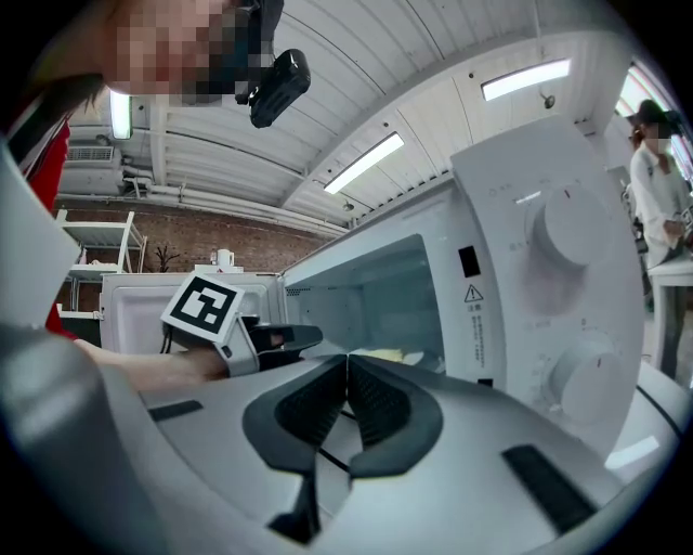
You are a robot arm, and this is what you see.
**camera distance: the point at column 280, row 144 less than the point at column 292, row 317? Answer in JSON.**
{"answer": false}

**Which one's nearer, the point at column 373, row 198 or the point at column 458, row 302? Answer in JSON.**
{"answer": "point at column 458, row 302"}

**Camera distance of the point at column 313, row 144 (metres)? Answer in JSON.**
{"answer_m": 1.46}

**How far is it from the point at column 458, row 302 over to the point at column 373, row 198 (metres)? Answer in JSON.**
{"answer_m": 2.75}

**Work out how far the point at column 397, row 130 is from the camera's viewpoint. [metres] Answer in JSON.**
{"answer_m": 1.40}

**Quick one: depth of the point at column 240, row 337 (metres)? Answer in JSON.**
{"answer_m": 0.13}

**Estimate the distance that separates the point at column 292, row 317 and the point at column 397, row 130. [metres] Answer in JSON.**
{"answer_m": 2.08}

